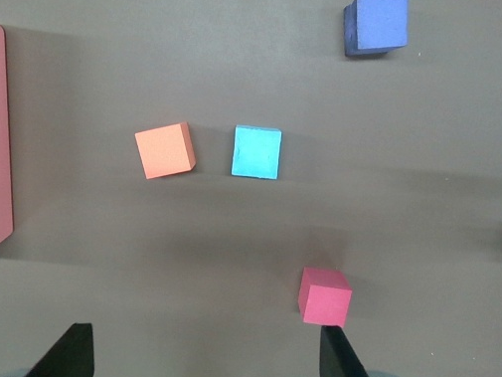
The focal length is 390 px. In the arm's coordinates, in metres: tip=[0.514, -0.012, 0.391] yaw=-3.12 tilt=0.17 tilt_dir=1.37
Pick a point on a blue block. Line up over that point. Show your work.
Blue block: pixel (376, 20)
Where the gripper would land: (234, 170)
Error right in the picture ≈ 0.171 m
Error up in the picture ≈ 0.175 m
Picture right, in the arm's axes = (cos(yaw), sin(yaw)) = (cos(-3.12), sin(-3.12)) = (-1.000, -0.022)
Picture up, in the arm's axes = (-sin(yaw), cos(yaw)) = (0.022, -1.000)
Move = error right · picture right + error up · picture up = 0.171 · (-1.000, -0.022) + 0.175 · (0.022, -1.000) = (-0.167, -0.179) m
Target = tip + move = (0.514, -0.012) + (-0.167, -0.179) = (0.347, -0.191) m
Length of the move = √((-0.167)² + (-0.179)²) = 0.245 m
Lined up to begin with (within 0.02 m)? 0.245 ≥ 0.02, so no
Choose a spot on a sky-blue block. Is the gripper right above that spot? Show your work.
Sky-blue block: pixel (256, 144)
Where the gripper would land: (234, 170)
Error right in the picture ≈ 0.029 m
Error up in the picture ≈ 0.032 m
Picture right, in the arm's axes = (cos(yaw), sin(yaw)) = (cos(-3.12), sin(-3.12)) = (-1.000, -0.022)
Picture up, in the arm's axes = (-sin(yaw), cos(yaw)) = (0.022, -1.000)
Move = error right · picture right + error up · picture up = 0.029 · (-1.000, -0.022) + 0.032 · (0.022, -1.000) = (-0.028, -0.033) m
Target = tip + move = (0.514, -0.012) + (-0.028, -0.033) = (0.486, -0.045) m
Length of the move = √((-0.028)² + (-0.033)²) = 0.043 m
Lined up (within 0.02 m)? 0.043 ≥ 0.02, so no
